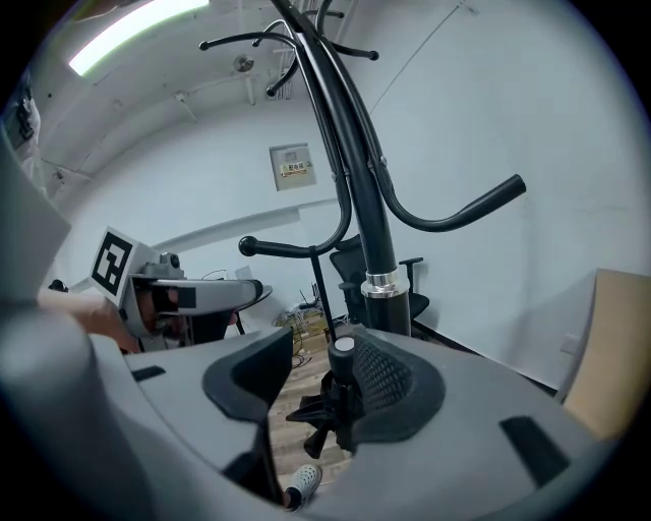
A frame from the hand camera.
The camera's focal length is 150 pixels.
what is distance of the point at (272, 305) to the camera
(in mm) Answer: 1645 mm
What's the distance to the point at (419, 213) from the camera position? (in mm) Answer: 1023 mm
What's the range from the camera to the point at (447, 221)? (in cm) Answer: 10.5 cm
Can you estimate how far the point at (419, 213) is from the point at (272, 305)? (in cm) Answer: 169.8 cm
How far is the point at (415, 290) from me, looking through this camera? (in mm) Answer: 1242 mm
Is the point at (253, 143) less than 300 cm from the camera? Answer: yes
